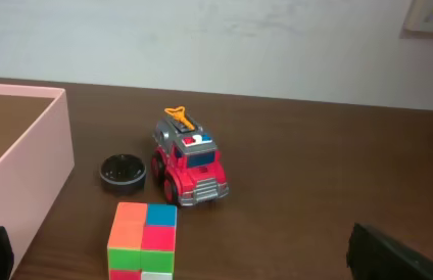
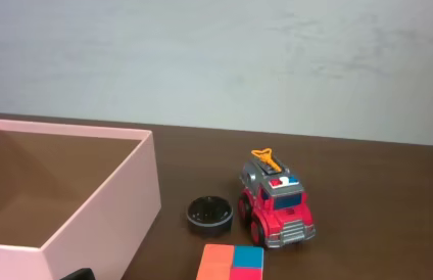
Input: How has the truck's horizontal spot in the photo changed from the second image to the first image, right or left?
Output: Left
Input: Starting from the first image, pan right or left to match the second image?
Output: Left
